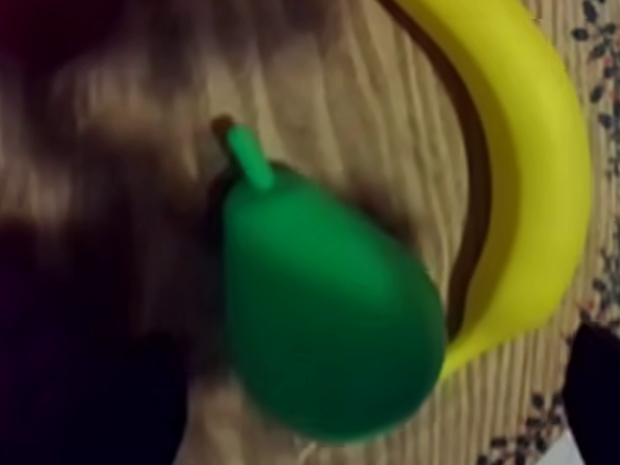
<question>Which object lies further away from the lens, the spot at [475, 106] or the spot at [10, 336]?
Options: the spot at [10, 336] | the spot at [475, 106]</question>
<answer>the spot at [475, 106]</answer>
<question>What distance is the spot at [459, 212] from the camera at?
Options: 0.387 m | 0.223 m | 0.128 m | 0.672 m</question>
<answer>0.223 m</answer>
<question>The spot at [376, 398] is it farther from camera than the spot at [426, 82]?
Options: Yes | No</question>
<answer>No</answer>
